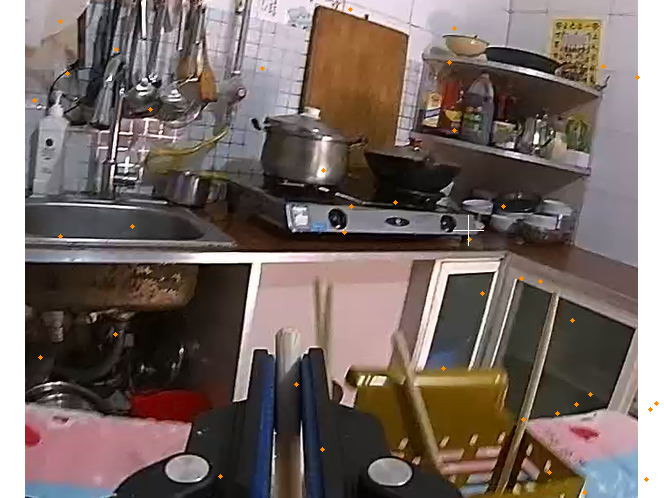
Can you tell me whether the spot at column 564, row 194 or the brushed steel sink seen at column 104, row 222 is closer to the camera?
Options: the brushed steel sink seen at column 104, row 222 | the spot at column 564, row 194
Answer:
the brushed steel sink seen at column 104, row 222
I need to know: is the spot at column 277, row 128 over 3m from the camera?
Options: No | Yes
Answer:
No
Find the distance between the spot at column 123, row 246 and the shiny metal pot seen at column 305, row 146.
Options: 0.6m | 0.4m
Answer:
0.6m
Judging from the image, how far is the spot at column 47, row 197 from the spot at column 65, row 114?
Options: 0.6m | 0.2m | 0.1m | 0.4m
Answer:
0.2m
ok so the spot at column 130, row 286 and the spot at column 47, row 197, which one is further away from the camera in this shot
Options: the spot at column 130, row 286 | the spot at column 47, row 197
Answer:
the spot at column 47, row 197
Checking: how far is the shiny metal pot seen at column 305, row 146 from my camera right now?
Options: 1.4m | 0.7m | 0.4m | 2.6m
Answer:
1.4m
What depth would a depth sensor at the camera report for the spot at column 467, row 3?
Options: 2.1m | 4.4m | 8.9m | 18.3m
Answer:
2.1m
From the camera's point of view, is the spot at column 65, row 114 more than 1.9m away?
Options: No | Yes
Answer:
No
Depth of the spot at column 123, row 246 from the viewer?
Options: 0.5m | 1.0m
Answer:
1.0m
